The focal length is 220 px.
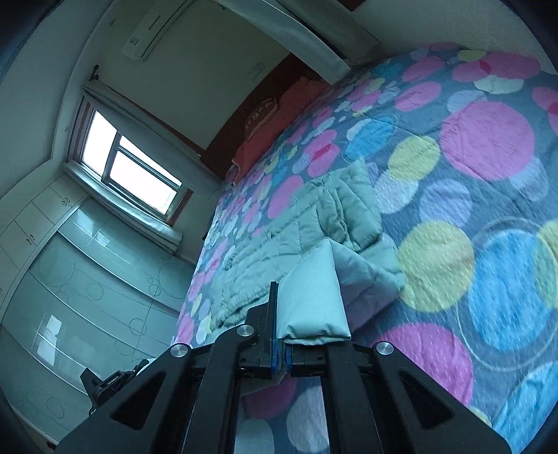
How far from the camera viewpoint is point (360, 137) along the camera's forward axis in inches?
18.16

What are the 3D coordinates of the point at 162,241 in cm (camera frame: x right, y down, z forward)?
(-151.8, 9.1, 239.0)

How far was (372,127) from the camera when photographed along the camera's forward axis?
1.429 ft

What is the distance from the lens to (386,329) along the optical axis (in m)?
0.20

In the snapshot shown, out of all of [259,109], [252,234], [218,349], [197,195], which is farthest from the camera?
[197,195]

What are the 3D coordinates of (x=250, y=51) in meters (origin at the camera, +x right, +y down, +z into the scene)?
(-0.285, -1.622, 1.364)

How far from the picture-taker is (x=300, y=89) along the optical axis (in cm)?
128.7

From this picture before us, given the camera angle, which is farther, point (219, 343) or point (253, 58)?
point (253, 58)

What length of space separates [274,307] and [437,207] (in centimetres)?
24.1

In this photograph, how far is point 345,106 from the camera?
0.66 meters

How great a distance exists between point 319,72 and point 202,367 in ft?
3.36

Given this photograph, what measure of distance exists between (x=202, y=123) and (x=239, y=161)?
60.4cm

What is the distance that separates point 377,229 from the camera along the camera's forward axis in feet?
0.85

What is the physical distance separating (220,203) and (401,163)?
1.48 meters

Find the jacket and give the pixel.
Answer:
(307,224)

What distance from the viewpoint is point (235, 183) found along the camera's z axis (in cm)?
159.0

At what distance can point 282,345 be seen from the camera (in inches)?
3.04

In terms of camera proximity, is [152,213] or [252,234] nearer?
[252,234]
